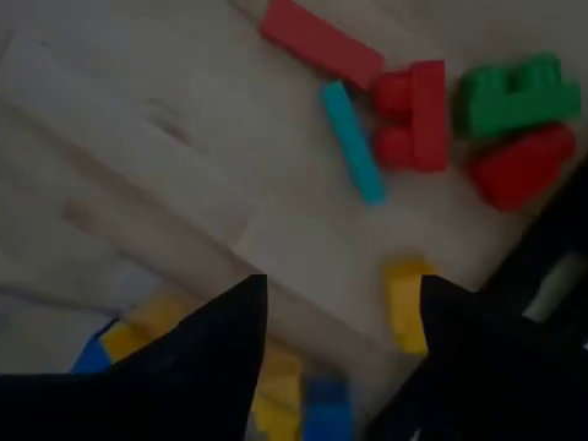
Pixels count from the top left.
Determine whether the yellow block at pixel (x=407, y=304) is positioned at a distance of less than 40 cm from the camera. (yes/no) Yes.
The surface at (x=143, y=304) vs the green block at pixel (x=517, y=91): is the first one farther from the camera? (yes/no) Yes.
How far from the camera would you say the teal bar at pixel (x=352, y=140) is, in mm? I'd estimate 242 mm.
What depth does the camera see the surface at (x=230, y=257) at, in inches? 11.2 in.
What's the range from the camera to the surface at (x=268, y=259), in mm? Maybe 283 mm.
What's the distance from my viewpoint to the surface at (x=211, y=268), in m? Approximately 0.287 m.
